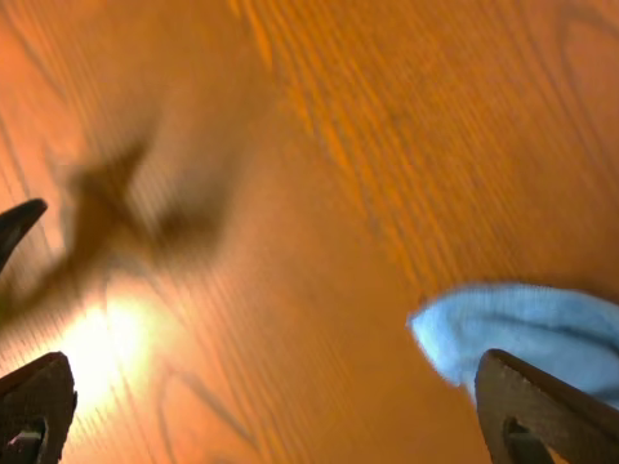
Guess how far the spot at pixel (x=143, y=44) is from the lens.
37.8 cm
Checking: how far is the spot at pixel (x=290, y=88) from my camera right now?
38.1 cm
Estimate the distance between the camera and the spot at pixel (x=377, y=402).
36.7 cm
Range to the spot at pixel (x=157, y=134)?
37.3 cm
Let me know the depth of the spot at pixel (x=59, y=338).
36.0 cm
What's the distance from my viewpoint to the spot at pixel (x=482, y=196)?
38.1 cm
